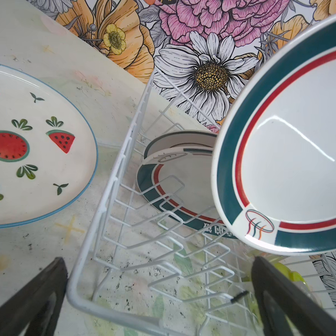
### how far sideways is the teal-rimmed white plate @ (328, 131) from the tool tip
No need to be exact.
Taken left-right from the claw, the teal-rimmed white plate @ (328, 131) is located 13 centimetres right.

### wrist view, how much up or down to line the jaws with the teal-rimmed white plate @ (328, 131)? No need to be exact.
From the hand camera's perspective, the teal-rimmed white plate @ (328, 131) is offset from the gripper centerline by 4 centimetres up.

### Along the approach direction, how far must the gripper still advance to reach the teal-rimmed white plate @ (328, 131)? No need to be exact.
The approach depth from the fingertips to the teal-rimmed white plate @ (328, 131) is about 7 centimetres.

